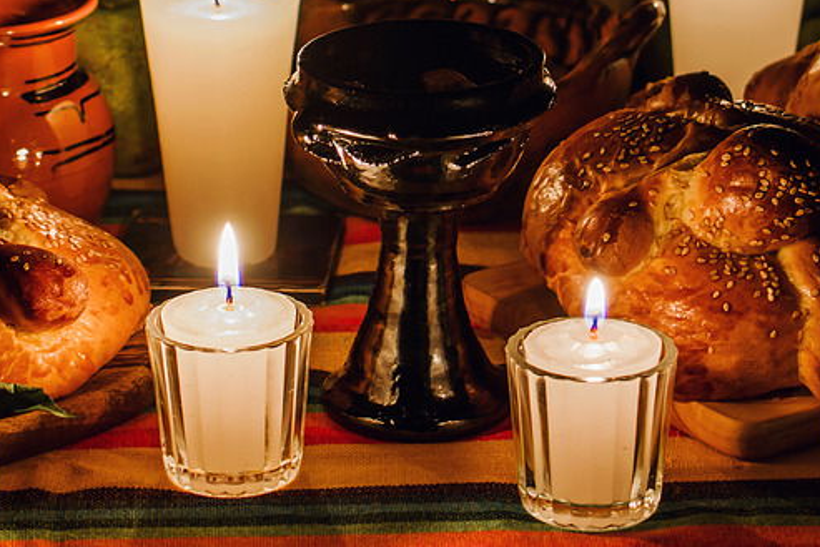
distance from camera to the black ceramic goblet located at (419, 190): 85.4 cm.
front-most of the clear glass votive holder located at (589, 439), the white pillar candle located at (222, 100): The clear glass votive holder.
estimated depth of the votive candle in glass holder located at (230, 388): 83.3 cm.
depth of the spot at pixel (814, 295): 88.2 cm.
range to the golden brown crust located at (724, 235): 88.7 cm.
depth reading for the spot at pixel (75, 112): 102.1 cm.
